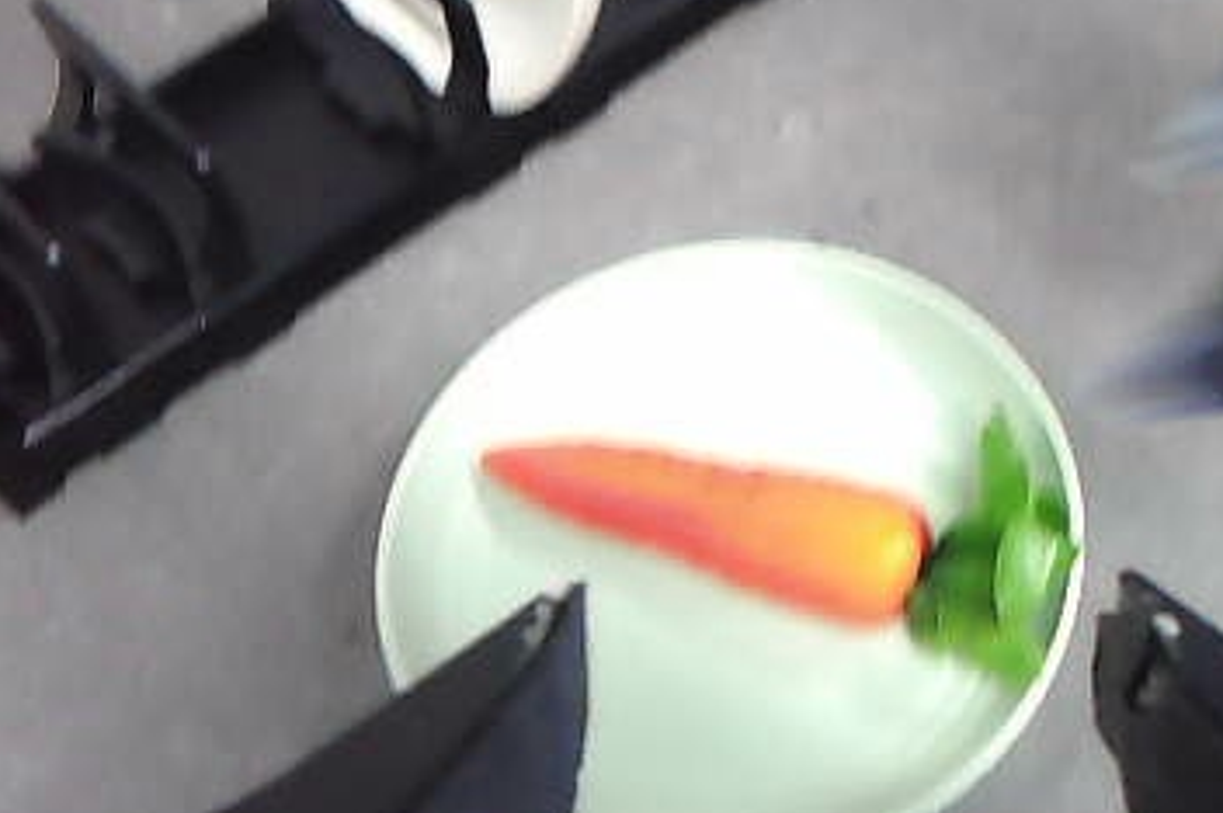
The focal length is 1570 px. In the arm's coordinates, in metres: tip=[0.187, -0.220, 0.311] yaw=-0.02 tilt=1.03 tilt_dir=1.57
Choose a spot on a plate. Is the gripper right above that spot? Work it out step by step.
Plate: pixel (689, 727)
Going straight down, the gripper lands: below the image
Offset right in the image ≈ -0.056 m
Offset up in the image ≈ 0.123 m
Image right, in the arm's axes = (cos(yaw), sin(yaw)) = (cos(-0.02), sin(-0.02)) = (1.000, -0.020)
Image up, in the arm's axes = (-sin(yaw), cos(yaw)) = (0.020, 1.000)
Move = offset right × image right + offset up × image up = -0.056 × (1.000, -0.020) + 0.123 × (0.020, 1.000) = (-0.054, 0.124) m
Target = tip + move = (0.187, -0.220) + (-0.054, 0.124) = (0.133, -0.096) m
Distance to move = √((-0.054)² + 0.124²) = 0.135 m
Lined up (within 0.02 m)? 0.135 ≥ 0.02, so no
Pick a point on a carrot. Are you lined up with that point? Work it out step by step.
Carrot: pixel (720, 519)
Going straight down, the gripper lands: below the image
Offset right in the image ≈ -0.047 m
Offset up in the image ≈ 0.172 m
Image right, in the arm's axes = (cos(yaw), sin(yaw)) = (cos(-0.02), sin(-0.02)) = (1.000, -0.020)
Image up, in the arm's axes = (-sin(yaw), cos(yaw)) = (0.020, 1.000)
Move = offset right × image right + offset up × image up = -0.047 × (1.000, -0.020) + 0.172 × (0.020, 1.000) = (-0.044, 0.173) m
Target = tip + move = (0.187, -0.220) + (-0.044, 0.173) = (0.143, -0.047) m
Distance to move = √((-0.044)² + 0.173²) = 0.179 m
Lined up (within 0.02 m)? 0.179 ≥ 0.02, so no
